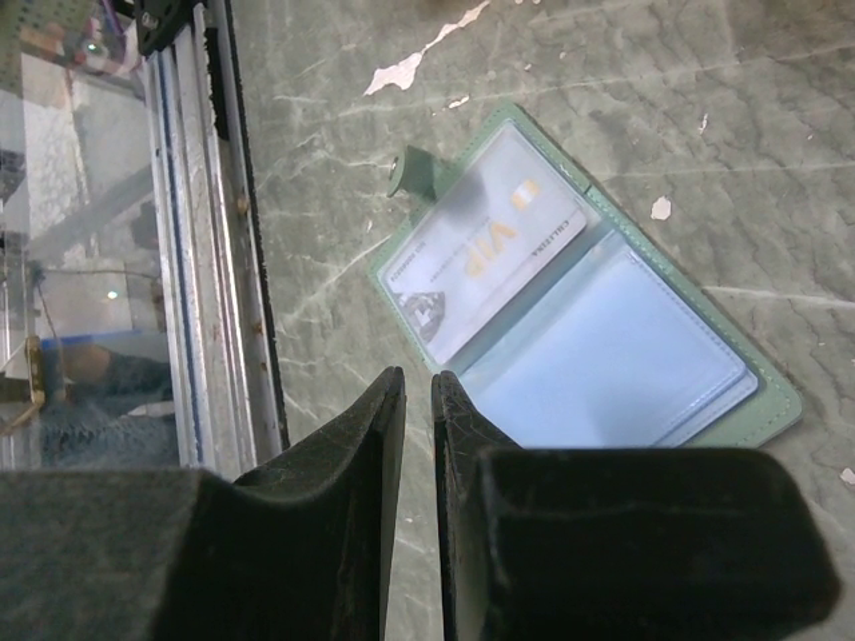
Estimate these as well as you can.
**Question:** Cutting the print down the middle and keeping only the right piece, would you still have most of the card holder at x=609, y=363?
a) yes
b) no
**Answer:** a) yes

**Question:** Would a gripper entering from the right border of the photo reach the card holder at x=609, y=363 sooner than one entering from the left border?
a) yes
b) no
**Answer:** a) yes

